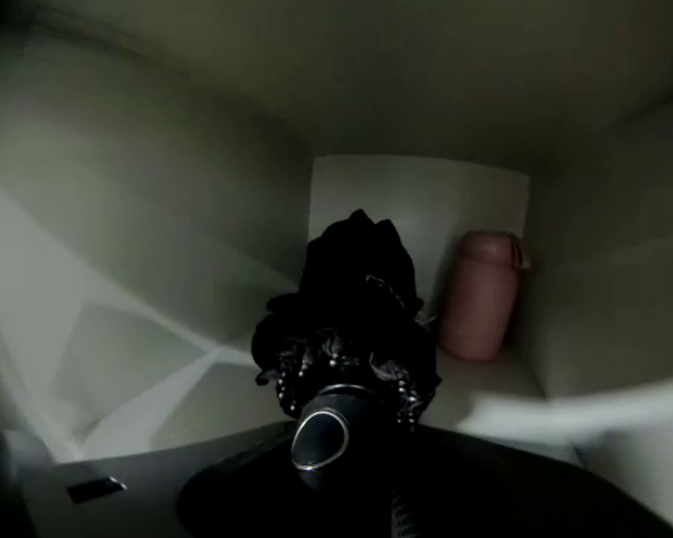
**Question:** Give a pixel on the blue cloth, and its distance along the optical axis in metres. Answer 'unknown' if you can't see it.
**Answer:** unknown

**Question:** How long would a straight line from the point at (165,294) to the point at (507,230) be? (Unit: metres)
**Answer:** 0.374 metres

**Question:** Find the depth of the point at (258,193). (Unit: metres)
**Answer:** 0.240 metres

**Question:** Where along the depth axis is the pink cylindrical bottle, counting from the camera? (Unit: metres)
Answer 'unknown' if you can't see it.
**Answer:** 0.205 metres

